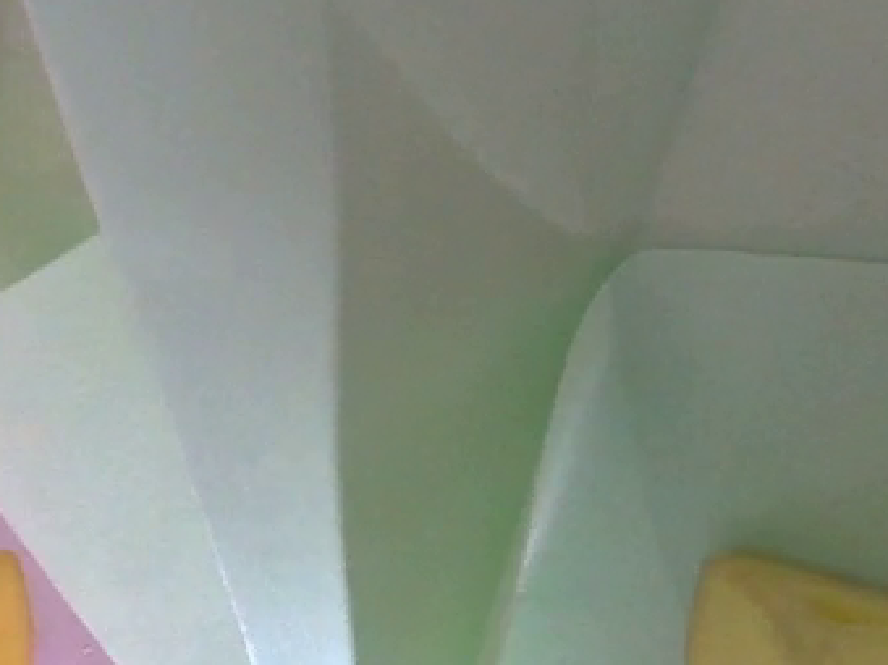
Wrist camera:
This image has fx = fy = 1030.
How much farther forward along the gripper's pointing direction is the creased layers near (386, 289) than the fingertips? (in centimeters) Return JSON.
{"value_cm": 1.9}
